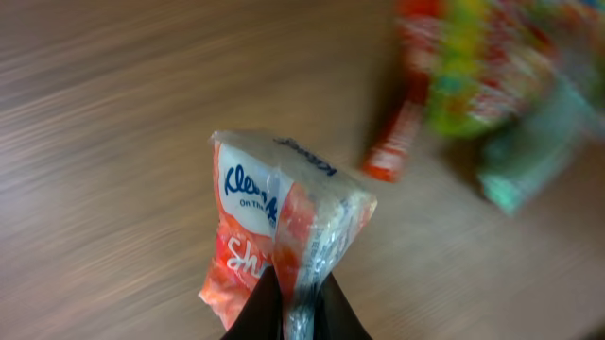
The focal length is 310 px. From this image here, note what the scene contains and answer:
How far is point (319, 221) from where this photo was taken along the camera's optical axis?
0.072 m

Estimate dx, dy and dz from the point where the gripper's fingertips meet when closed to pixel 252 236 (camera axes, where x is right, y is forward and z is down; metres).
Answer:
(-0.015, 0.005, -0.013)

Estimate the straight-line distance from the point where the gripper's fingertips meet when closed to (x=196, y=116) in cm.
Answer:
16.3

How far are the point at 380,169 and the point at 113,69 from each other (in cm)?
20.9

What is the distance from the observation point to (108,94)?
0.659 ft

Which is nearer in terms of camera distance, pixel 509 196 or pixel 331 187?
pixel 331 187

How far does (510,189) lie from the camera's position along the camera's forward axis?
0.880ft

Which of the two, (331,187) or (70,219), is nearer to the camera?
(331,187)

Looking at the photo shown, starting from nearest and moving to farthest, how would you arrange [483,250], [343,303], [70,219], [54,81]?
[343,303] → [54,81] → [70,219] → [483,250]

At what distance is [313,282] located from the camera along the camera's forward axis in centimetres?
7.5

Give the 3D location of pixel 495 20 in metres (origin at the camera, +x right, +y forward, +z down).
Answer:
(0.152, 0.236, -0.116)

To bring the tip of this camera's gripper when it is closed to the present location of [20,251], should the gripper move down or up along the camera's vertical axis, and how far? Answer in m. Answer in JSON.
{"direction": "down", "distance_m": 0.022}

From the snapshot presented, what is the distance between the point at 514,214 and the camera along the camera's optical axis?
0.345 meters

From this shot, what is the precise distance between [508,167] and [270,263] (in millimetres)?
261

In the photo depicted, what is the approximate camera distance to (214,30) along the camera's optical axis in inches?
8.27

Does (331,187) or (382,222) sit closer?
(331,187)

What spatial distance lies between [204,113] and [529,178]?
0.904ft

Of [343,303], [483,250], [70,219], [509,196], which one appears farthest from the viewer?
[483,250]

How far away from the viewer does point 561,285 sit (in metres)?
0.404

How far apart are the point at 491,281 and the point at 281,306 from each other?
380 mm

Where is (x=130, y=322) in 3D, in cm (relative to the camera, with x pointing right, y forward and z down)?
(-13.6, 24.5, 12.4)

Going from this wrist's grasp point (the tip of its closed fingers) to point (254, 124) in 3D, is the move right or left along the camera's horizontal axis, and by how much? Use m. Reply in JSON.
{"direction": "left", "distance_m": 0.034}

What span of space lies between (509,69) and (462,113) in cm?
4.8

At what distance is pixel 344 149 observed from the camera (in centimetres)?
26.3

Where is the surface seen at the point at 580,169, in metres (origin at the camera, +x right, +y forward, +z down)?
(0.332, 0.359, 0.001)

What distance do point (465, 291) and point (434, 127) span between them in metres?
0.214

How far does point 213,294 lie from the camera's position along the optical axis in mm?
121
